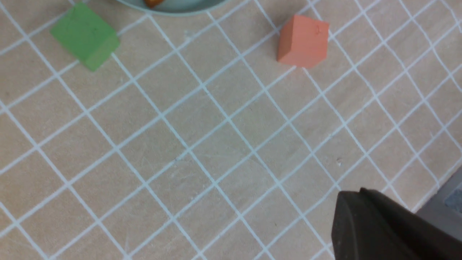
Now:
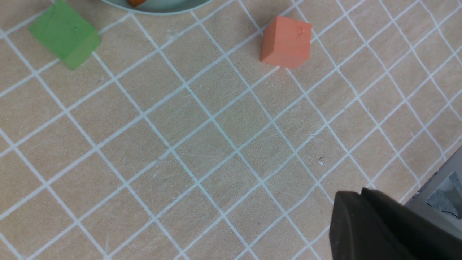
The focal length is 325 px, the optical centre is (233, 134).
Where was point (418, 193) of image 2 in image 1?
[435, 193]
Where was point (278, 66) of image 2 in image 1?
[295, 66]
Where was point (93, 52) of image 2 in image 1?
[112, 54]
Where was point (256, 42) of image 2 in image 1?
[272, 42]
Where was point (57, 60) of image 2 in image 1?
[78, 61]
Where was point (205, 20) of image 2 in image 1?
[221, 21]
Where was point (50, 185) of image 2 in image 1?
[72, 184]
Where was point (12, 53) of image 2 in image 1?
[34, 56]
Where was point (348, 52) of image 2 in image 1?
[366, 51]
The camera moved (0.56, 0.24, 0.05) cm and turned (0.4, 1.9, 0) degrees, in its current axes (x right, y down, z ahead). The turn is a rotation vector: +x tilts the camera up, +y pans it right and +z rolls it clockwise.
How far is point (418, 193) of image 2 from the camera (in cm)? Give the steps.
In image 1: (435, 193)
Lens distortion: small
With the camera's turn undone = (435, 193) rotated by (-0.4, -1.9, 0) degrees = (421, 194)
Parallax in x = 421 - 418 = 3 px, too small to triangulate
Depth by eye ≈ 36.9 cm
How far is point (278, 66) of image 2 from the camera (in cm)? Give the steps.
In image 1: (295, 66)
Lens distortion: small
With the camera's turn undone = (295, 66) rotated by (-0.4, -1.9, 0) degrees = (284, 69)
Parallax in x = 284 - 278 = 6 px, too small to triangulate
Depth by eye ≈ 34.0 cm
